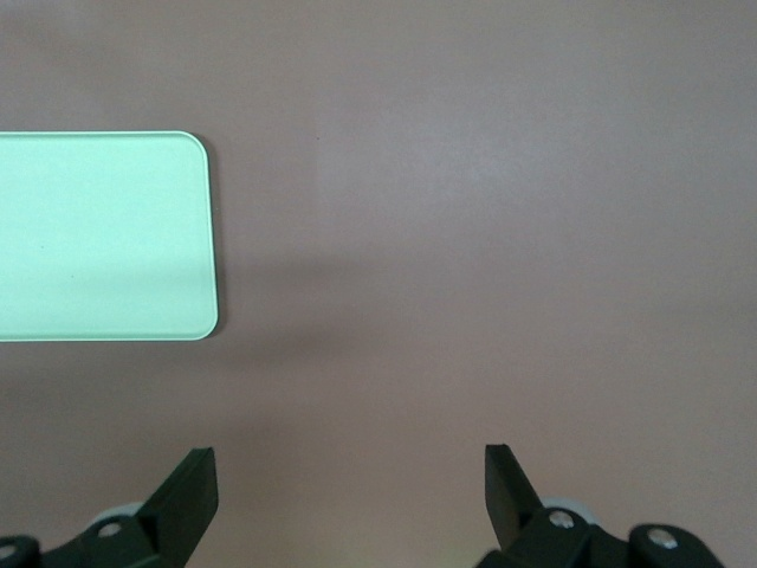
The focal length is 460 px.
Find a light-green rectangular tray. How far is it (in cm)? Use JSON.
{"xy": [107, 231], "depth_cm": 58.4}
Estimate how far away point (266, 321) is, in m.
0.609
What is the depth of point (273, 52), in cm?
55.1
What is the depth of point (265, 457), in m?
0.643
